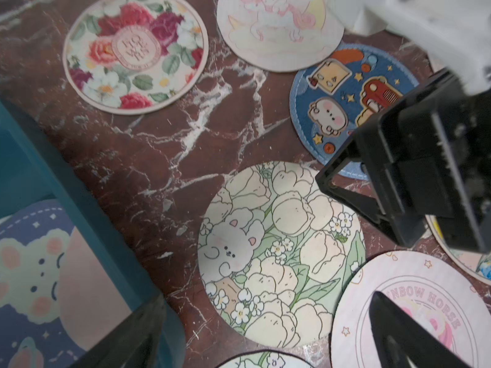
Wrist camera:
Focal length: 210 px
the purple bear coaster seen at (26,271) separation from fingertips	24.2 centimeters.
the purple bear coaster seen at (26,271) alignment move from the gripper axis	Left by 22.1 centimeters / down by 6.6 centimeters.
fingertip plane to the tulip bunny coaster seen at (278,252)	10.6 centimeters.
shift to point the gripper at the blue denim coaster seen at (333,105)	Right by 8.6 centimeters / up by 5.1 centimeters.
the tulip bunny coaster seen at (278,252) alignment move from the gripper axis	Right by 1.3 centimeters / down by 7.6 centimeters.
